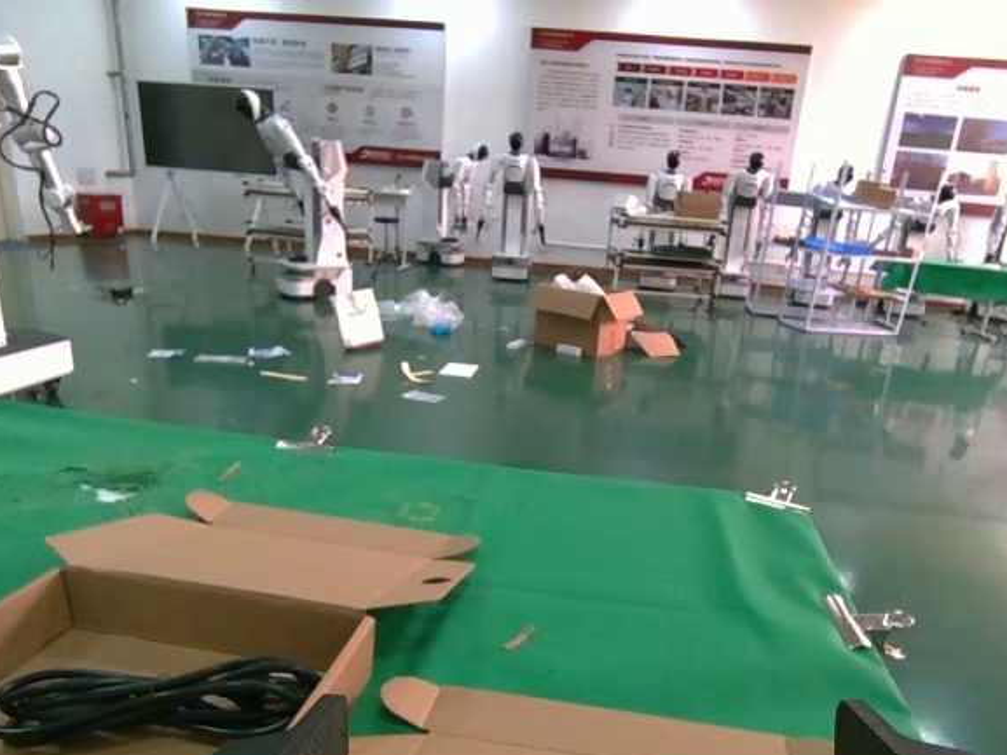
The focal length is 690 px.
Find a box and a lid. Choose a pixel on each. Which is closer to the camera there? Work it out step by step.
Box: pixel (157, 593), depth ≈ 49.9 cm
Lid: pixel (266, 550), depth ≈ 61.1 cm
Comparison: 49.9 < 61.1
Closer: box
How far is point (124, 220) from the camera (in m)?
6.731
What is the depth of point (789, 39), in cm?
603.0
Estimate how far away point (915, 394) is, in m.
4.315
